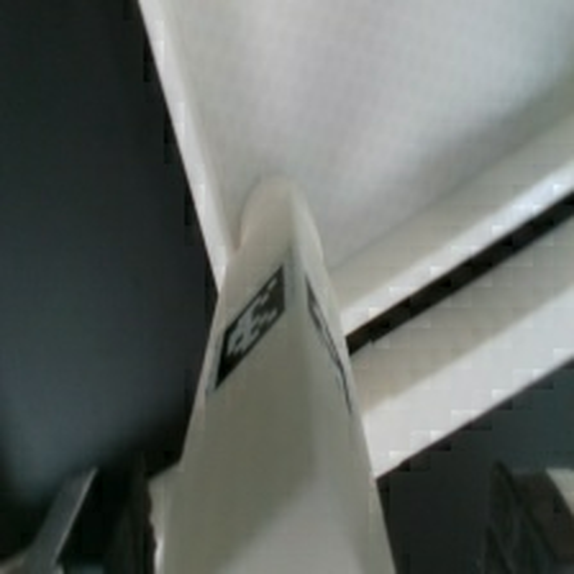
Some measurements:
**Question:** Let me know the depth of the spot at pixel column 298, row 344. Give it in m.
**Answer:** 0.070 meters.

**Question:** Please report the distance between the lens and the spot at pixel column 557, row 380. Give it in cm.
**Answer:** 23.1 centimeters.

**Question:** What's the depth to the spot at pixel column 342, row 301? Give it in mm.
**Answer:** 173 millimeters.

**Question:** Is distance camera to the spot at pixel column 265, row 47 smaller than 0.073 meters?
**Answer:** No.

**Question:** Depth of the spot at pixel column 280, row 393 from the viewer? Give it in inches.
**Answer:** 2.5 inches.

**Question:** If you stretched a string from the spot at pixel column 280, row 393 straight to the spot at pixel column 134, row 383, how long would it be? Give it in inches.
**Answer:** 6.0 inches.

